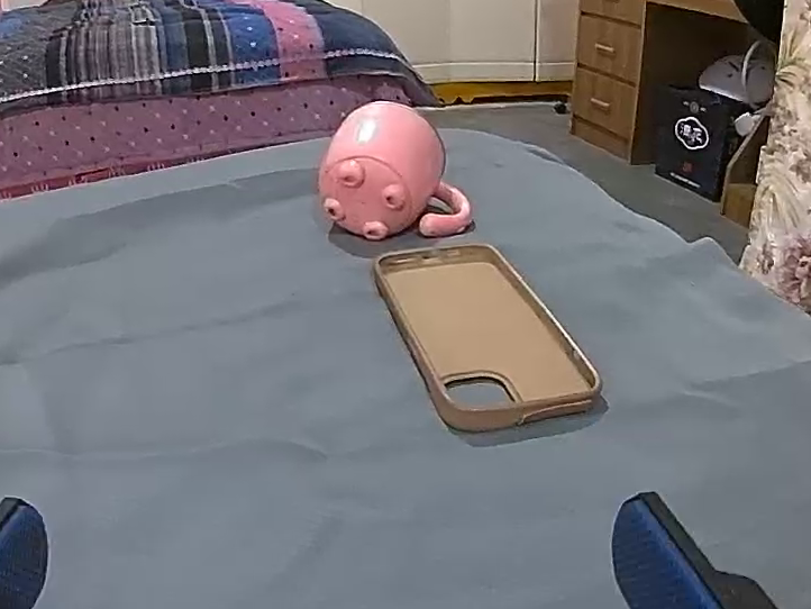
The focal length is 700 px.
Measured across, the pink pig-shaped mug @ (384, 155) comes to 88 millimetres.
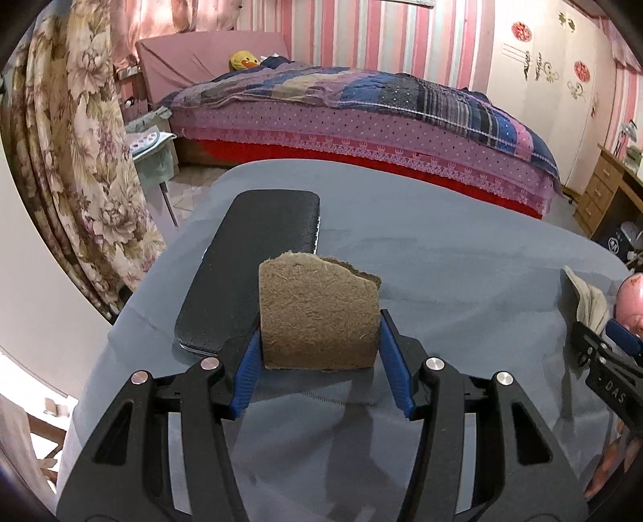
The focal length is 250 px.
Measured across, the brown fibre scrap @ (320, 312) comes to 53 millimetres.
